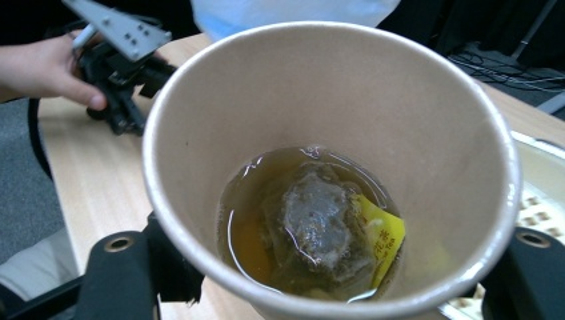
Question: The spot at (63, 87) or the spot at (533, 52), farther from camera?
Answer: It's the spot at (533, 52).

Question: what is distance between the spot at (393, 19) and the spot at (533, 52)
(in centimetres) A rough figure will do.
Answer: I get 89 cm.

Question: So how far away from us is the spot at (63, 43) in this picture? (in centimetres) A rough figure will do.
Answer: About 29 cm from the camera.

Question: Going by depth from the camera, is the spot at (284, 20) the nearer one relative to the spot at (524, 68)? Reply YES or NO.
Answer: YES

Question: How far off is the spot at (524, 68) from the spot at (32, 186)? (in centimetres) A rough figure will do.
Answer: Straight line: 257 cm.

